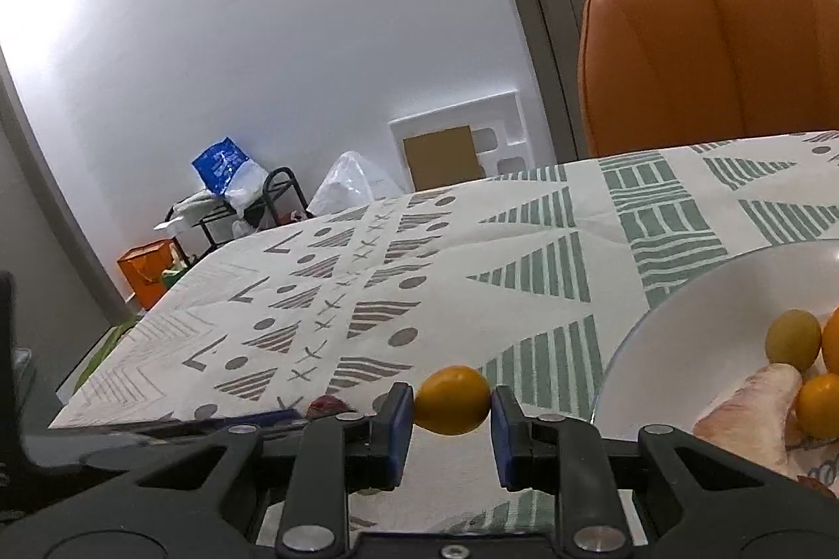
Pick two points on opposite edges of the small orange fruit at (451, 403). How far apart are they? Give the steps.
Actual size ~ 2.0 cm
Edges: (451, 435), (453, 366)
Size in pixels = sqrt((453 - 451)**2 + (435 - 366)**2) = 69 px
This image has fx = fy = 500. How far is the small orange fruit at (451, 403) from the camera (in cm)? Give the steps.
Distance from the camera = focal length * actual size / size in pixels = 500 * 2.0 / 69 = 14.5 cm
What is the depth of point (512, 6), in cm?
139.8
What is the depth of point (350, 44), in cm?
155.5
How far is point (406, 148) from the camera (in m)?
1.685
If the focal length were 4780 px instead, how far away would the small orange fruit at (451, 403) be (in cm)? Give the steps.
Distance from the camera = focal length * actual size / size in pixels = 4780 * 2.0 / 69 = 138.6 cm
